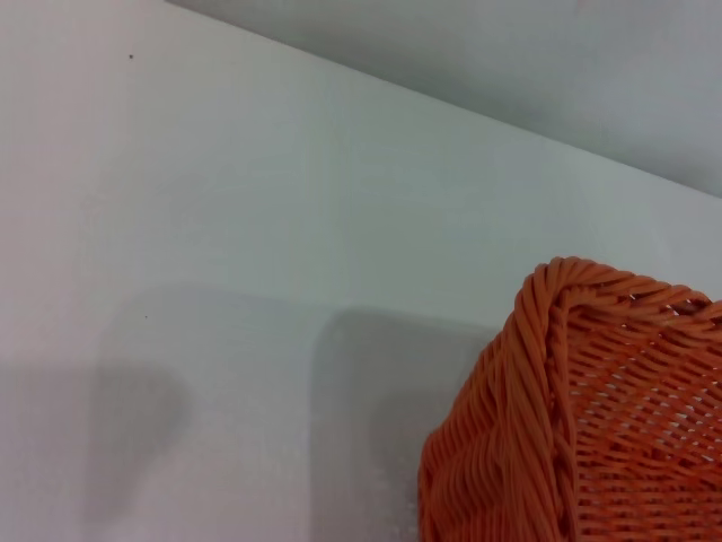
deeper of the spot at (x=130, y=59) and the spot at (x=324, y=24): spot at (x=324, y=24)
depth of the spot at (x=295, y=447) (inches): 10.1
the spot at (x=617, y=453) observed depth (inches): 12.4
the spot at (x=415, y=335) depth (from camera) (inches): 12.4
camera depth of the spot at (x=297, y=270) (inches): 11.8
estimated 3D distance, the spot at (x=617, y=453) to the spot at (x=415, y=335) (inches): 4.2
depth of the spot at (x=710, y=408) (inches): 12.5
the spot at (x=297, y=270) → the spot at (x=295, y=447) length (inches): 3.1
